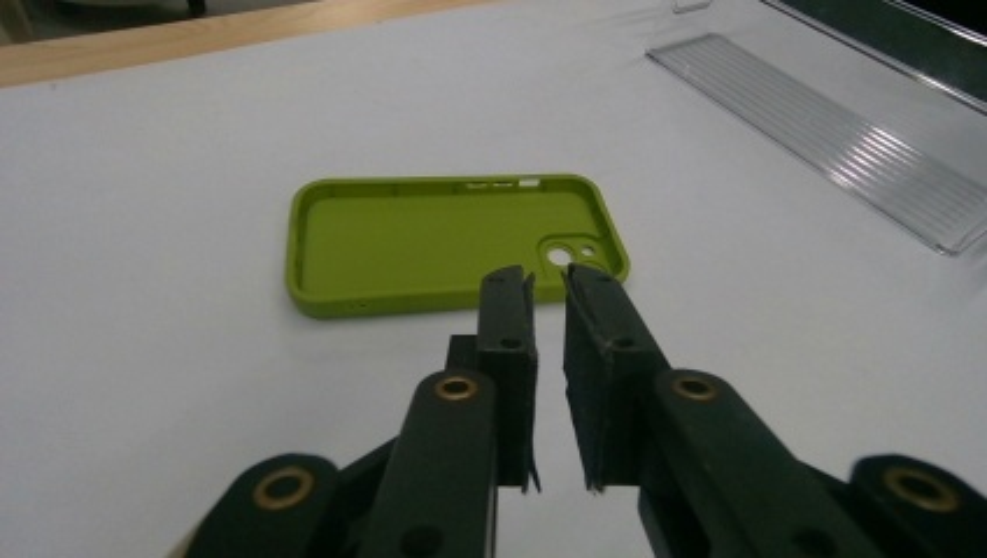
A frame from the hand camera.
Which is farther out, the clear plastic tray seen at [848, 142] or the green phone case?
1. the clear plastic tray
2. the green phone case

1

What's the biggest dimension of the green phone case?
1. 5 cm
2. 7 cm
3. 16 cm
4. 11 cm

3

